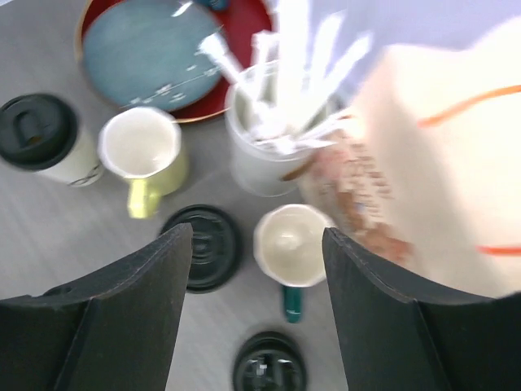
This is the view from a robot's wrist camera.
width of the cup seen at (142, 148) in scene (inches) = 3.0
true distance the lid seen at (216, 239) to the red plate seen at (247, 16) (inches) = 15.4
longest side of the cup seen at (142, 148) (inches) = 4.3
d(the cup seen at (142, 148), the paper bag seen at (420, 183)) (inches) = 10.8
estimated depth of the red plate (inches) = 20.2
